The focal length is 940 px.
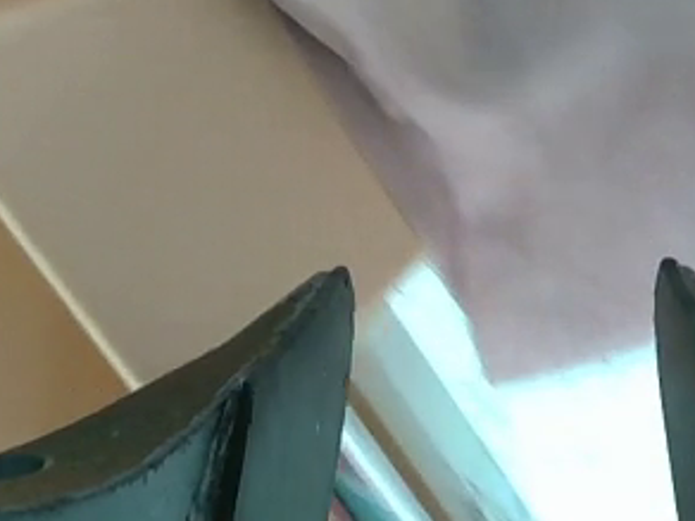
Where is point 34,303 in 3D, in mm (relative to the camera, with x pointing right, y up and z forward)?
(-65, -8, 213)

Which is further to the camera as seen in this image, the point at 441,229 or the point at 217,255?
the point at 441,229

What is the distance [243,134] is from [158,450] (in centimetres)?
10.8

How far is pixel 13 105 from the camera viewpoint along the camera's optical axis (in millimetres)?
154

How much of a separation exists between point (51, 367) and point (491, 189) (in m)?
0.100

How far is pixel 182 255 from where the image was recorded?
0.166 metres

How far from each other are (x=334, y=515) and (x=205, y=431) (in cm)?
15.4

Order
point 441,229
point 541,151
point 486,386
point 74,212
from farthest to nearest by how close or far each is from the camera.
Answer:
1. point 486,386
2. point 441,229
3. point 541,151
4. point 74,212

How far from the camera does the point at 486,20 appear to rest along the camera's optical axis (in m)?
0.182

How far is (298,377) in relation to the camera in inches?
4.49

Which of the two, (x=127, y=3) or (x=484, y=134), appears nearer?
(x=127, y=3)

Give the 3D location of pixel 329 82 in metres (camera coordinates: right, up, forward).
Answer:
(-0.004, 0.039, 0.203)

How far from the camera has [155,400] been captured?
0.322 feet

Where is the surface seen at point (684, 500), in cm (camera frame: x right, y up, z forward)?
(4.4, -3.2, 12.1)

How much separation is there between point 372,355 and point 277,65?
3.65 inches

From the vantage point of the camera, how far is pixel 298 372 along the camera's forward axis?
0.374ft

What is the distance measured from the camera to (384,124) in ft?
0.687

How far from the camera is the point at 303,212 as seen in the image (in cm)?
18.8

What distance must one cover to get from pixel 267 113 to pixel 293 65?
15mm

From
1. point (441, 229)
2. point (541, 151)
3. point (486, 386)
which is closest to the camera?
point (541, 151)

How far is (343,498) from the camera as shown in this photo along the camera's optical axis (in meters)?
0.237
